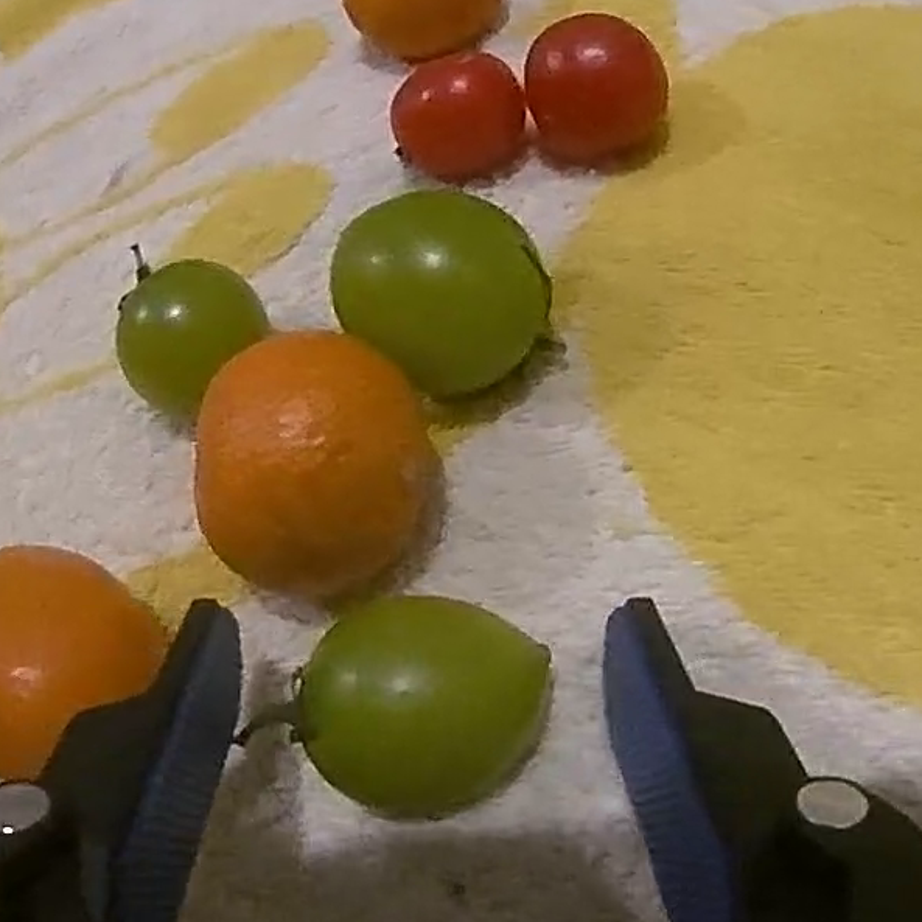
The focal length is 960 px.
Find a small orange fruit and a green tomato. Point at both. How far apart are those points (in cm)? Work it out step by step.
Small orange fruit: at (31, 633), depth ≈ 12.7 cm
Green tomato: at (420, 703), depth ≈ 11.0 cm
Difference in the image plane ≈ 5.6 cm
Depth difference = 12.7 - 11.0 = 1.7 cm
Straight-line distance = √(difference in the image plane² + depth difference²) = √(5.6² + 1.7²) = 5.9 cm
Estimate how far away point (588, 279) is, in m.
0.170
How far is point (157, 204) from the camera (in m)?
0.228
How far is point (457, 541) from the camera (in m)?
0.146
